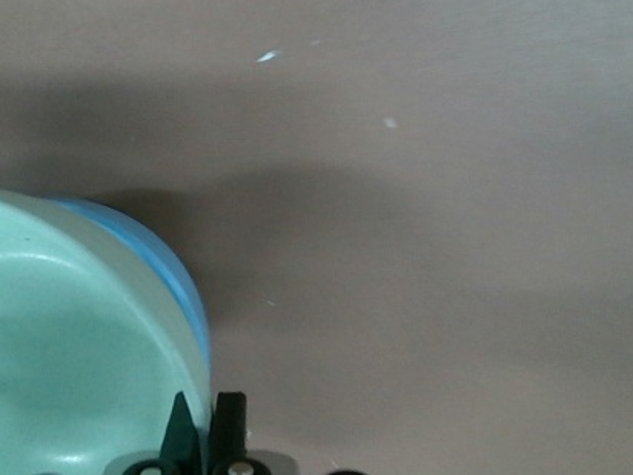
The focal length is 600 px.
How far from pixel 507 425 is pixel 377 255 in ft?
0.32

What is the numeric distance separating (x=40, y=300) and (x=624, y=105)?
0.23 metres

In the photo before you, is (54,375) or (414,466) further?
(414,466)

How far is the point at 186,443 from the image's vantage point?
0.13 meters

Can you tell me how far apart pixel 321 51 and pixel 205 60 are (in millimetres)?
49

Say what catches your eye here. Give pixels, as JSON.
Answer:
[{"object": "blue bowl", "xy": [172, 275]}]

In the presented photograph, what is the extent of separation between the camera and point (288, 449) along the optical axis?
0.966ft

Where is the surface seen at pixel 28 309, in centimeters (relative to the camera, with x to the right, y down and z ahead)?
(-9.1, 2.3, 17.9)

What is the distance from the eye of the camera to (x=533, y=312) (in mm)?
267

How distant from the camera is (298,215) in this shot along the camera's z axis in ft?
0.86

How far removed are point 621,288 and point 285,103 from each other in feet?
0.52

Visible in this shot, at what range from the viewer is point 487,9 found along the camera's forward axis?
0.766 ft

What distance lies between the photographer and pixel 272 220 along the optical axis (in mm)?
264

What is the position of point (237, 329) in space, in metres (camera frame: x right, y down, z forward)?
(-0.038, 0.043, 0.280)

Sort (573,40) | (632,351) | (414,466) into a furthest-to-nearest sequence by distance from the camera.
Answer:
(414,466), (632,351), (573,40)

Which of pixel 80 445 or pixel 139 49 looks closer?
pixel 80 445

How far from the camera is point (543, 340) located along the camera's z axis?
10.66 inches

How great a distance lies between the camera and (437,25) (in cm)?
23.6
